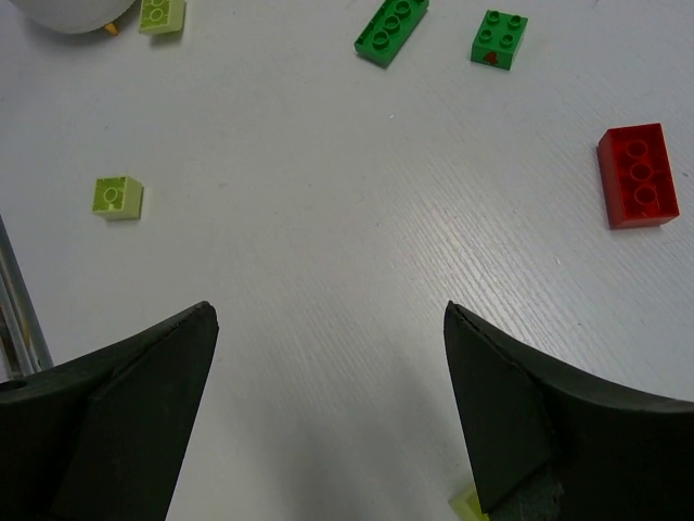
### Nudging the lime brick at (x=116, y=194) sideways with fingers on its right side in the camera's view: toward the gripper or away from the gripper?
away from the gripper

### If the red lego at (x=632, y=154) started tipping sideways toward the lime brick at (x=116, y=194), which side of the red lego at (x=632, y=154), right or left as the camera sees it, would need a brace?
left

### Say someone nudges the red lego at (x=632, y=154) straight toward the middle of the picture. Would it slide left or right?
left

